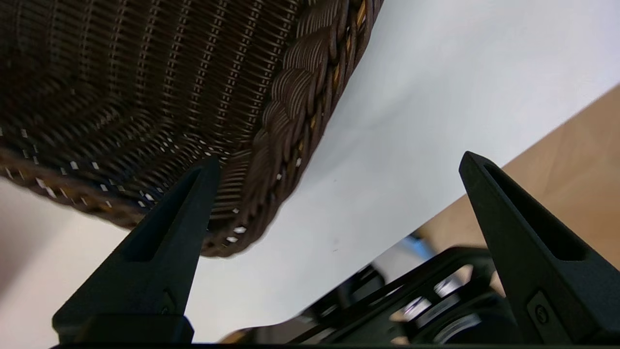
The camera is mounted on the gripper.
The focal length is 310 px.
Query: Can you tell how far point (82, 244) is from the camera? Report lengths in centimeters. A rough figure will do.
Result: 29
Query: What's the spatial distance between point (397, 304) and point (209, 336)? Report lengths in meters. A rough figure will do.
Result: 0.19
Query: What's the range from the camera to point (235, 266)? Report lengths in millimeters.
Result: 296
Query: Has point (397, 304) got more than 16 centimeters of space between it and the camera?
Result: Yes.
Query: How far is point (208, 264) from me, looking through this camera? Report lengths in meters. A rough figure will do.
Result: 0.30
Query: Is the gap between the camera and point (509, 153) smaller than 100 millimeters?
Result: No.
